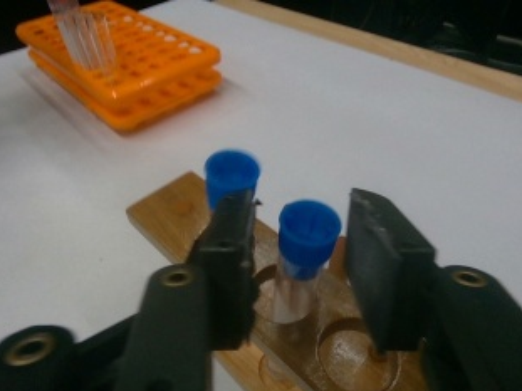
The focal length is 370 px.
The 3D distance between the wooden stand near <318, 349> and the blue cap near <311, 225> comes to 5 cm.
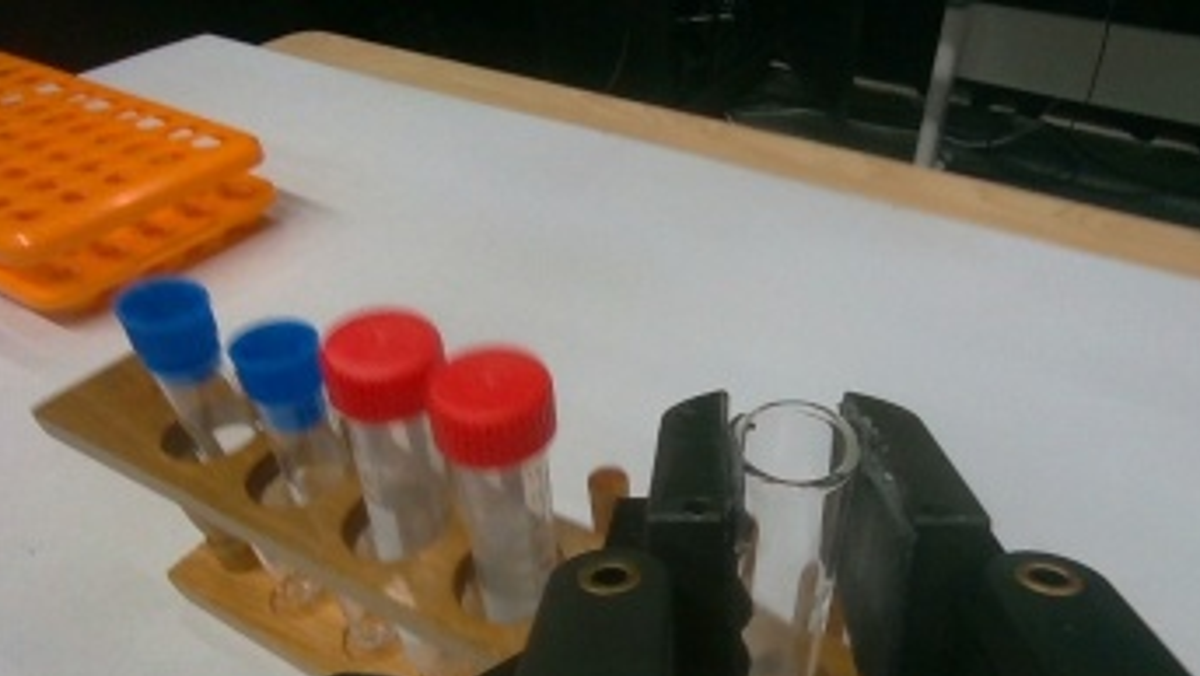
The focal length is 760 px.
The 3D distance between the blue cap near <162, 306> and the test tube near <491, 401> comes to 8 cm.
